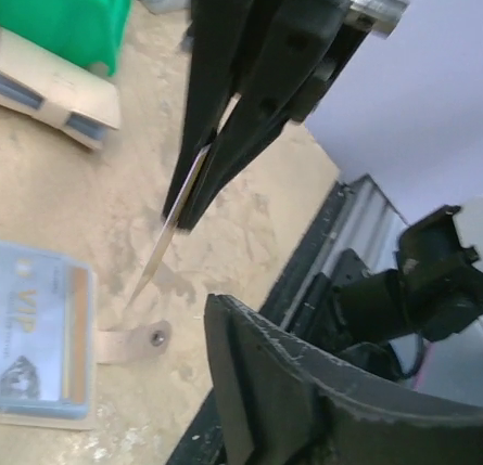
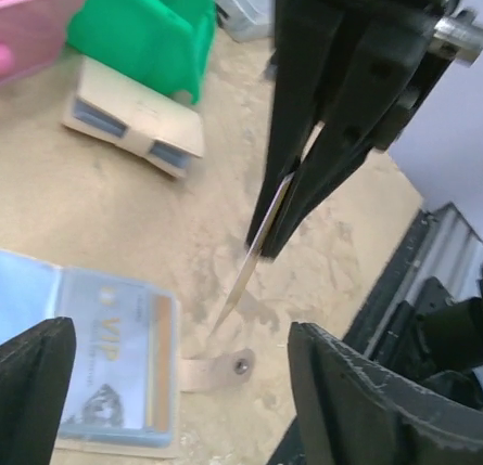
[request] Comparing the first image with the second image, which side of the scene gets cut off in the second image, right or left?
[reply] Right
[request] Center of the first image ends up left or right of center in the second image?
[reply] Right
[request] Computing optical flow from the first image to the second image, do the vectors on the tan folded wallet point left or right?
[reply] Right
